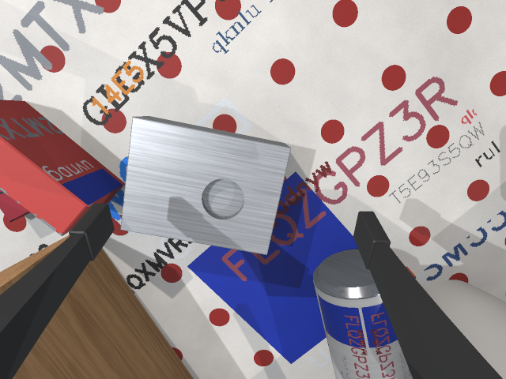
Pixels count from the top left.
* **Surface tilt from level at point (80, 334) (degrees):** 90
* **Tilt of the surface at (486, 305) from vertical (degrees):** 5
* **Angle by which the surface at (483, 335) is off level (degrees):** 88
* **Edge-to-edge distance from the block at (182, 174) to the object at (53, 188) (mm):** 10
